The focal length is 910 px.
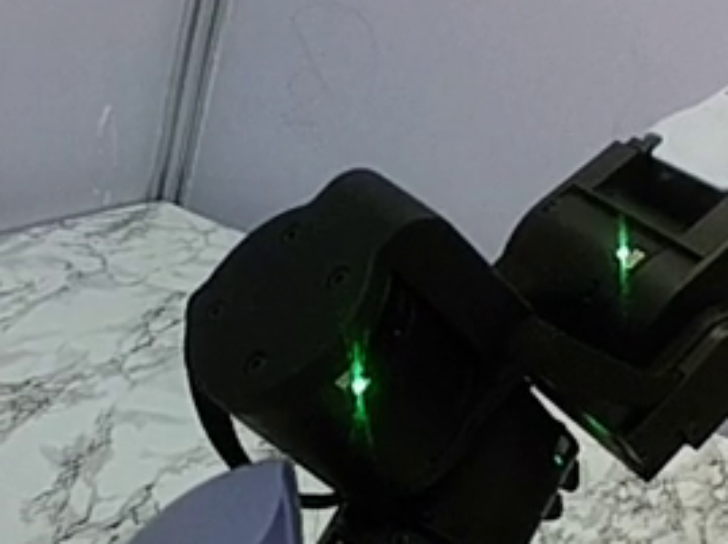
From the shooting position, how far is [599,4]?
2.513 feet

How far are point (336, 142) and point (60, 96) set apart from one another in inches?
10.91

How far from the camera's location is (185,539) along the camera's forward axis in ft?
0.25

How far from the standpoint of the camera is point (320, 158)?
0.93m

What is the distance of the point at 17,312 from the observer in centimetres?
64.0

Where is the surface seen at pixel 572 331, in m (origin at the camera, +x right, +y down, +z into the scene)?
(0.060, 0.017, 0.259)

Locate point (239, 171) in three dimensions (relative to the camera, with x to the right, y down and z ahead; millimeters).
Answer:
(-134, -109, 979)

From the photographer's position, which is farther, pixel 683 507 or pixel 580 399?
pixel 683 507

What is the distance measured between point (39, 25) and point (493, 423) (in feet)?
2.21

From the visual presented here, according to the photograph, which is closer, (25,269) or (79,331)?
(79,331)

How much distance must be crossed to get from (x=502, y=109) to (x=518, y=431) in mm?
614

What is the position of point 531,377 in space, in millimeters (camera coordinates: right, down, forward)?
(45, 28, 244)

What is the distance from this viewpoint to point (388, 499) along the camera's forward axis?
234 millimetres

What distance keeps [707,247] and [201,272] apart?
59.8 centimetres

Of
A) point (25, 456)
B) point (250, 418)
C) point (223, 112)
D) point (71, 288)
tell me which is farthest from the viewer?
point (223, 112)

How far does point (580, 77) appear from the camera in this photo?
0.79 metres

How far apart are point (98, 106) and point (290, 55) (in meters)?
0.20

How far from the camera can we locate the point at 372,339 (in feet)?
0.68

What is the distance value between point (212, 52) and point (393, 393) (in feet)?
2.67

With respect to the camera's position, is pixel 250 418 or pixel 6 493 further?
pixel 6 493

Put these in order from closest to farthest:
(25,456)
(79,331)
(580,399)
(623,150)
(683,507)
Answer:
1. (580,399)
2. (623,150)
3. (25,456)
4. (683,507)
5. (79,331)

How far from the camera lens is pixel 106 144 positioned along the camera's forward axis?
90.8cm

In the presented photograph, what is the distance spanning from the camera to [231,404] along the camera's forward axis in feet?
0.68
